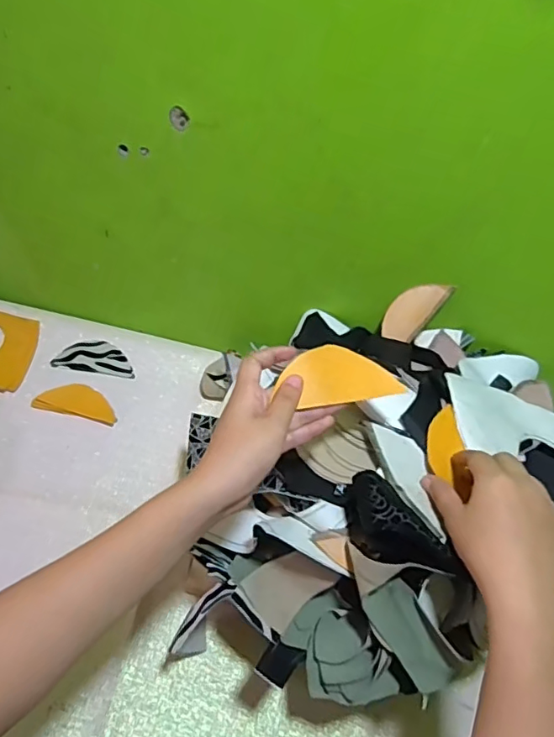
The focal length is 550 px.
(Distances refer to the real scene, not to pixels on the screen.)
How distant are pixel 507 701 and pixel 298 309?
1.531ft

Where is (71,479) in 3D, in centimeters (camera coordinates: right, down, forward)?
(-25.5, 13.7, 64.5)

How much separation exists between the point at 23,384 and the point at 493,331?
0.607 metres

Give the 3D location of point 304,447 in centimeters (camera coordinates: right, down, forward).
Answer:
(2.2, 7.1, 49.1)

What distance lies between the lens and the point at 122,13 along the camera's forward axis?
473 mm

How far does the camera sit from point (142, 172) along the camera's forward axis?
0.593 m

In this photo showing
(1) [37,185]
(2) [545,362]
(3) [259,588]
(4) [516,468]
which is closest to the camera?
(4) [516,468]

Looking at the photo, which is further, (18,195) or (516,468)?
(18,195)

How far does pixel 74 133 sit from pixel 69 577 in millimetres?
461

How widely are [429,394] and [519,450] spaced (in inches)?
3.78

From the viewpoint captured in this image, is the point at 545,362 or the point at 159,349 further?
the point at 159,349

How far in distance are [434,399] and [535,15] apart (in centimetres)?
30.6

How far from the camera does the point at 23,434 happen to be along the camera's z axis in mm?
663

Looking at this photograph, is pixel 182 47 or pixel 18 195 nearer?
pixel 182 47

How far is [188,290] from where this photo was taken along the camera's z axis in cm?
73.4

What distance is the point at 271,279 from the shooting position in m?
0.677

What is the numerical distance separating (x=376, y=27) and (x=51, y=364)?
0.552 m

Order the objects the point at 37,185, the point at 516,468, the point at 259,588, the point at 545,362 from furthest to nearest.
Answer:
the point at 545,362, the point at 37,185, the point at 259,588, the point at 516,468

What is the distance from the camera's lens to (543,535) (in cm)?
37.6

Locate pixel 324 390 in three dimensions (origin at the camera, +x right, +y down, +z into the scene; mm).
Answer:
(34, 18, 430)

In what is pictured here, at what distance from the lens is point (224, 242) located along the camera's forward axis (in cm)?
65.5

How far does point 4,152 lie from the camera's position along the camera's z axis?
592mm

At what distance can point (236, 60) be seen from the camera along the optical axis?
49.1cm
